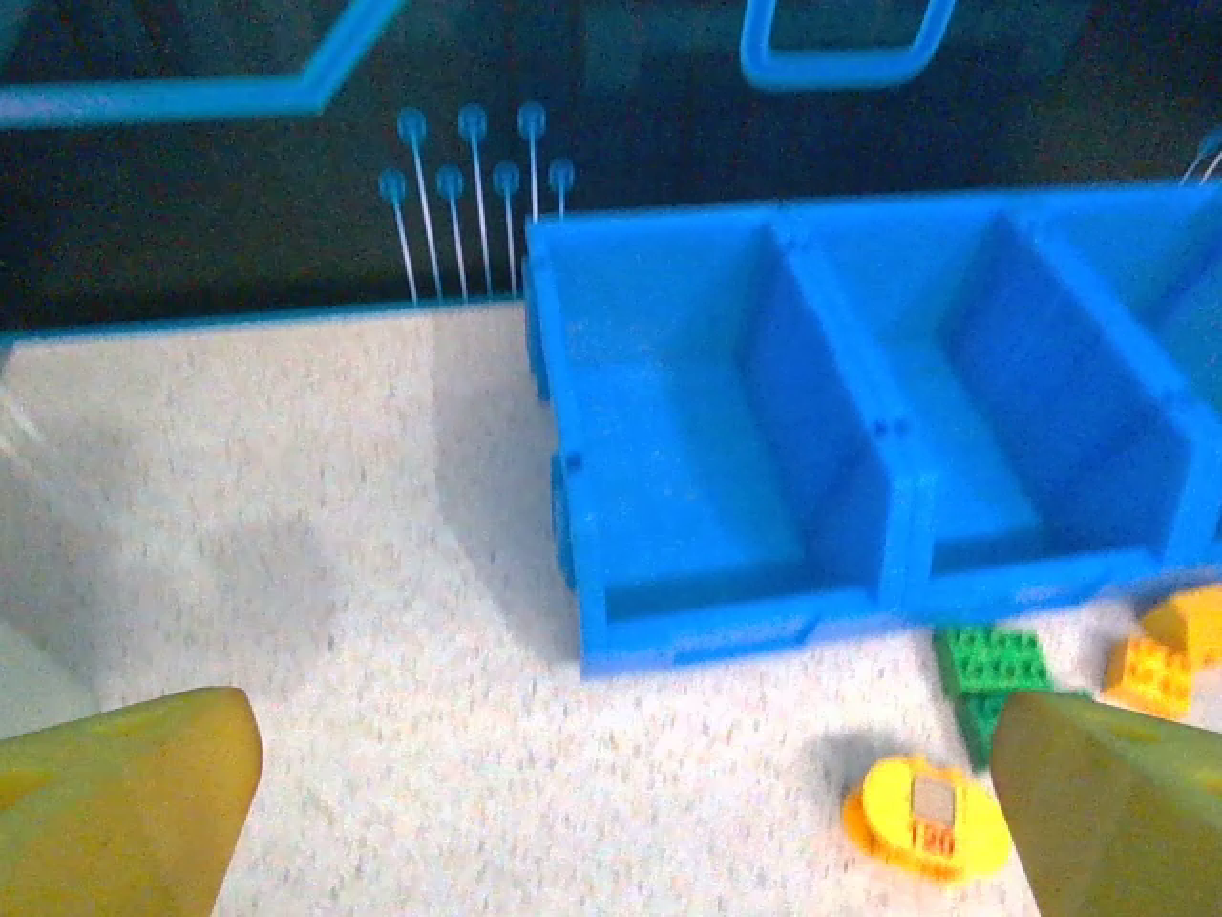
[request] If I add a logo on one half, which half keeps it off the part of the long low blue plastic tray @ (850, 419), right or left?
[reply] left
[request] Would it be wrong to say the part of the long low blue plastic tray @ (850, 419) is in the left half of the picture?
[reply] yes
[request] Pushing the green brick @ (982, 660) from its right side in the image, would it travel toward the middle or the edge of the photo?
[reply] the middle
